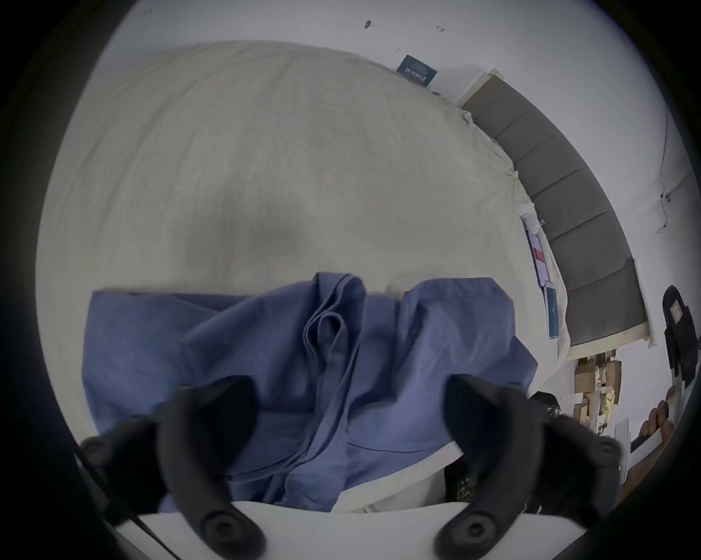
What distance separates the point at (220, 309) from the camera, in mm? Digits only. 126
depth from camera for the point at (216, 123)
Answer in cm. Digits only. 16.2
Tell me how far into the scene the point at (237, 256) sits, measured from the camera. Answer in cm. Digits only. 14.4
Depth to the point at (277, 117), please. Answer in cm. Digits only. 19.9
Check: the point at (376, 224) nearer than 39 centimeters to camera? Yes.
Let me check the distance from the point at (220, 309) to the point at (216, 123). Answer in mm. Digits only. 219
